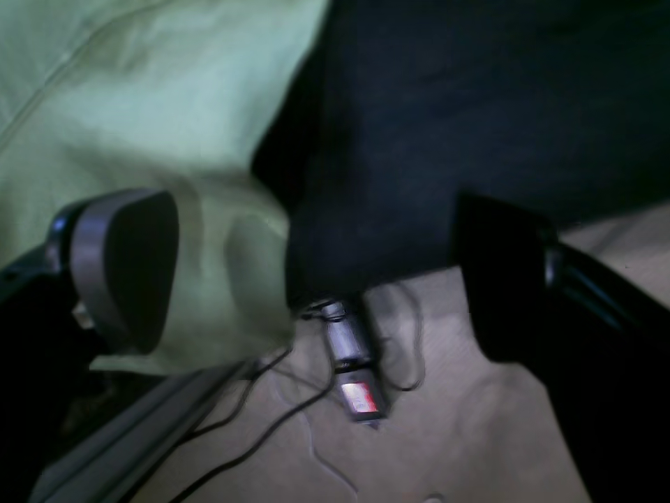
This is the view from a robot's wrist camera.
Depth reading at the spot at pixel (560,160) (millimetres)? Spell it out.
One hundred thirteen millimetres.

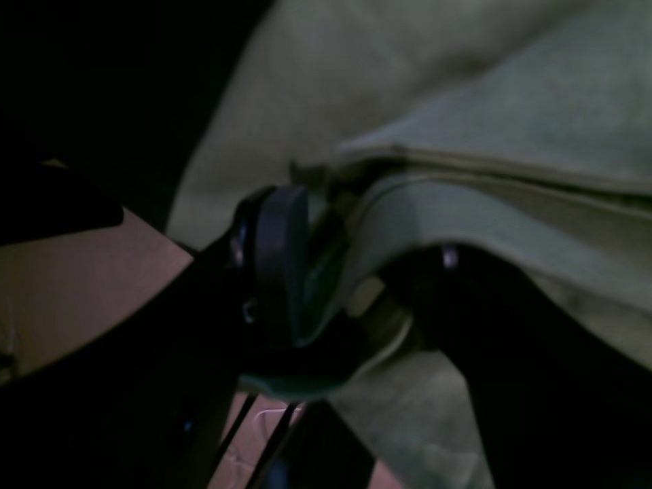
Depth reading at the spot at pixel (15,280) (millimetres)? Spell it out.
One thousand two hundred twenty-eight millimetres.

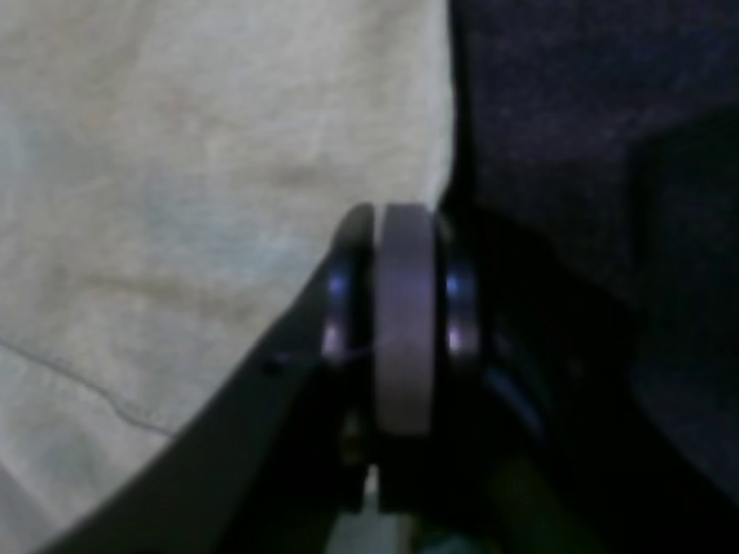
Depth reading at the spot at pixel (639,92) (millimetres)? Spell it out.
Ninety-nine millimetres.

